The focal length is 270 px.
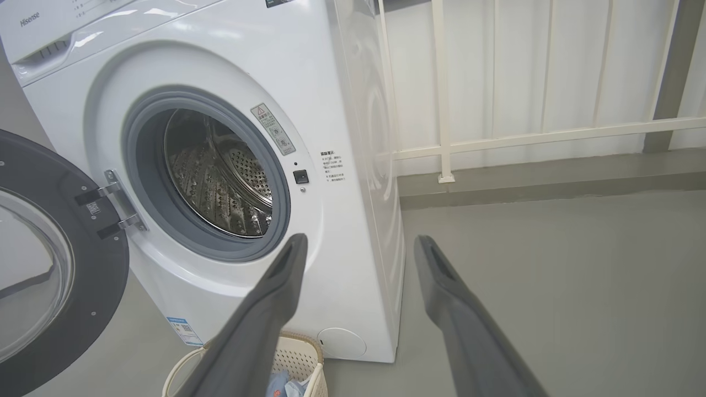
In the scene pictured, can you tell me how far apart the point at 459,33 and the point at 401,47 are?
0.765ft

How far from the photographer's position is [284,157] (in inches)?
17.23

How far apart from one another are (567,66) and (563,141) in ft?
1.149

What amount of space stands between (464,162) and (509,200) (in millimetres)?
327

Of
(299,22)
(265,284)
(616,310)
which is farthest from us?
(616,310)

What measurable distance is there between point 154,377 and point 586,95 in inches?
69.72

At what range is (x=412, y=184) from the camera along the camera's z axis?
136.9cm

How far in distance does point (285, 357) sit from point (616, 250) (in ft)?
3.258

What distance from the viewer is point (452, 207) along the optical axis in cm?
124.4

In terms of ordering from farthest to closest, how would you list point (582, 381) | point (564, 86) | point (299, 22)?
point (564, 86) → point (582, 381) → point (299, 22)

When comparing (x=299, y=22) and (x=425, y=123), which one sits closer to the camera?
(x=299, y=22)

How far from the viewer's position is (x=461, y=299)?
7.6cm

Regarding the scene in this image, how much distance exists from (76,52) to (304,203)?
43.7cm

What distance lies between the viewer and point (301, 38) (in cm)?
33.3

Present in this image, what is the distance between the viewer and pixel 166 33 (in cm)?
36.7

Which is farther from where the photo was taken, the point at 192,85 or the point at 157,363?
the point at 157,363

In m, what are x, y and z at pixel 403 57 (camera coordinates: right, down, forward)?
(0.223, -0.706, 1.178)

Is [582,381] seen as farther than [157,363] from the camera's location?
No

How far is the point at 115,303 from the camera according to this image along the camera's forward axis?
0.555m

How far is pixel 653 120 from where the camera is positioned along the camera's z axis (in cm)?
105.4

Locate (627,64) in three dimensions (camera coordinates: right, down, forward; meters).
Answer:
(1.064, -0.597, 0.990)

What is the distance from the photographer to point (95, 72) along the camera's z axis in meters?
0.423

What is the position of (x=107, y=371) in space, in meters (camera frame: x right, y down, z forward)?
(-0.722, 0.452, 0.775)
